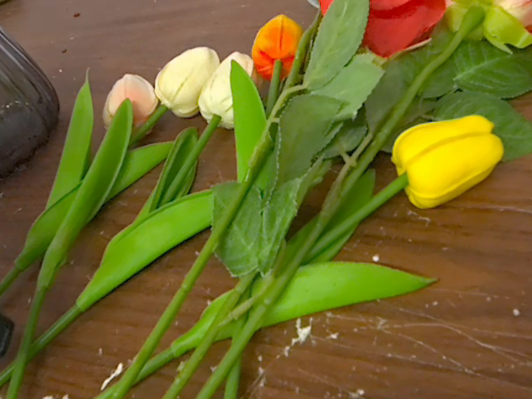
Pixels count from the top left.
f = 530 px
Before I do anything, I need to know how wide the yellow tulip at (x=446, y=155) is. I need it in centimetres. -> Close to 4.2 cm.
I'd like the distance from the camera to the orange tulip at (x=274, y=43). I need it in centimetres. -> Roughly 32.8 cm from the viewpoint.
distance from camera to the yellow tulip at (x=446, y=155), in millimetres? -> Looks like 228 mm.
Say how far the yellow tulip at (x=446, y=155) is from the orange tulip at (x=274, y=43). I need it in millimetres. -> I'd say 135 mm.
